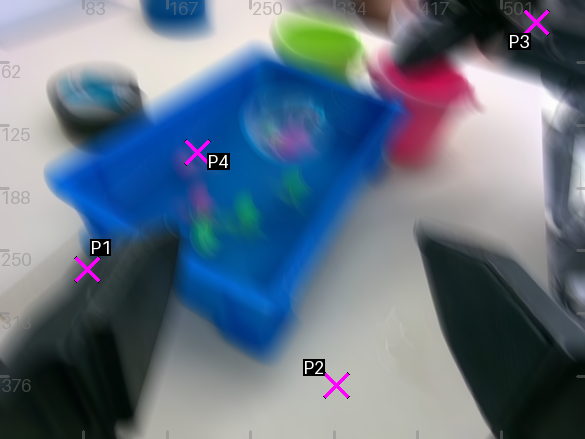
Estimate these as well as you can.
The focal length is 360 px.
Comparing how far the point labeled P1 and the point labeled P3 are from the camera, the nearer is the point labeled P1.
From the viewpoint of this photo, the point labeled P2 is 249mm away.
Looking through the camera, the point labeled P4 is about 371mm away.
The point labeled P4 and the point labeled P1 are 320mm apart.
